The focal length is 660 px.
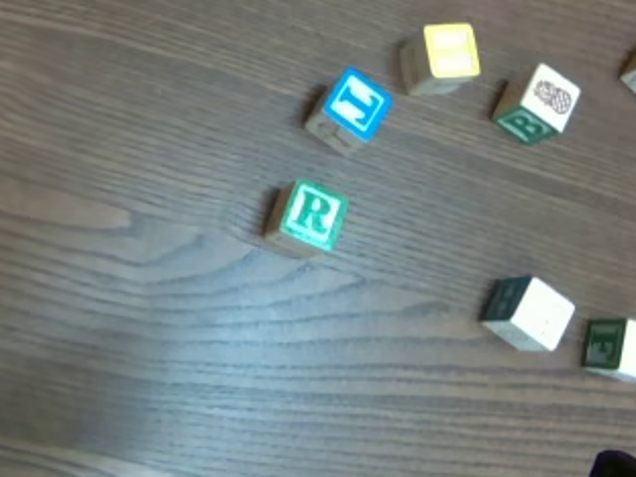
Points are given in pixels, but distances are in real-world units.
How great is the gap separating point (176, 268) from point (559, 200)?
23.9cm

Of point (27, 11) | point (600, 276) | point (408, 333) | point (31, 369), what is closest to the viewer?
point (31, 369)

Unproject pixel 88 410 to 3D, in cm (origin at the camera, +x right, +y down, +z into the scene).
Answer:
(-11.4, 8.6, 31.5)

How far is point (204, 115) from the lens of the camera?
357 mm

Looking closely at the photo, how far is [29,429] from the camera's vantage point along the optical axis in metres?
0.304

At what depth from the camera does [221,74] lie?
0.364m

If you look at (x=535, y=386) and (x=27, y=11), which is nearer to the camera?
(x=27, y=11)

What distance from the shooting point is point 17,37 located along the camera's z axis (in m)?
0.329

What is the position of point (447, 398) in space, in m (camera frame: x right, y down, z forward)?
(0.071, 0.090, 0.383)

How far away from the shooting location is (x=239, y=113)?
0.365 metres

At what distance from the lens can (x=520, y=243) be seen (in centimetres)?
41.4

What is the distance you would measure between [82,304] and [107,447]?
2.84 inches

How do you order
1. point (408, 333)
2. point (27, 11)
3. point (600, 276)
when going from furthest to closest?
point (600, 276), point (408, 333), point (27, 11)

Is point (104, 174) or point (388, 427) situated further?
point (388, 427)

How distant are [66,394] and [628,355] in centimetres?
30.5

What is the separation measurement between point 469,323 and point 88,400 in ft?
0.711

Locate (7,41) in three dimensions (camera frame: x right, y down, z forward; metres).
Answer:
(-0.161, -0.102, 0.327)

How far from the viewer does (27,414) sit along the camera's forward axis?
305 millimetres

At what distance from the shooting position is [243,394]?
13.50 inches

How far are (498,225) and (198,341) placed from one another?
0.629 ft

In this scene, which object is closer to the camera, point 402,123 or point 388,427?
point 388,427

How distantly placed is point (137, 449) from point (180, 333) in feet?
0.203

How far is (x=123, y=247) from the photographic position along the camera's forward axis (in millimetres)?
332
